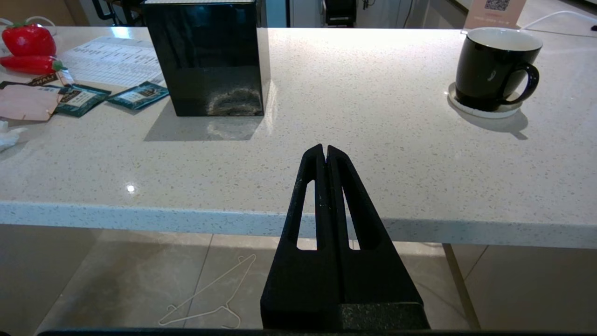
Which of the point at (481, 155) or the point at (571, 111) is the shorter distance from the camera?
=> It's the point at (481, 155).
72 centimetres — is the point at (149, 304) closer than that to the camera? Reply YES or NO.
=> NO
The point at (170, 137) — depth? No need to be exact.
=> 42 centimetres.
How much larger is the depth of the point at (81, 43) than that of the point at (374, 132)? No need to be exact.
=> 29 centimetres, approximately.
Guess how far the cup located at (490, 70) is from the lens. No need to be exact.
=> 41 centimetres from the camera.
